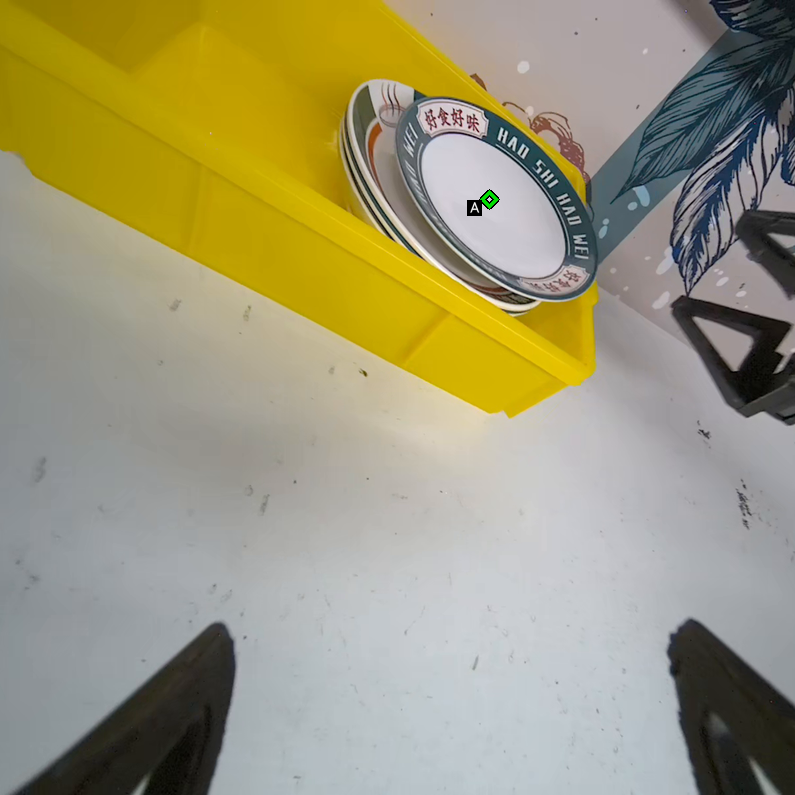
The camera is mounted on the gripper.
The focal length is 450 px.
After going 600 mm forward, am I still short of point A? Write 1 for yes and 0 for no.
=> 0
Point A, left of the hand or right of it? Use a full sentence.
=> Point A is positioned to the gripper's right.
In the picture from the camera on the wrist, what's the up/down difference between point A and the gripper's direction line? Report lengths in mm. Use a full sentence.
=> In the wrist camera image, the vertical offset of point A from the gripper's pointing line is 53 mm up.
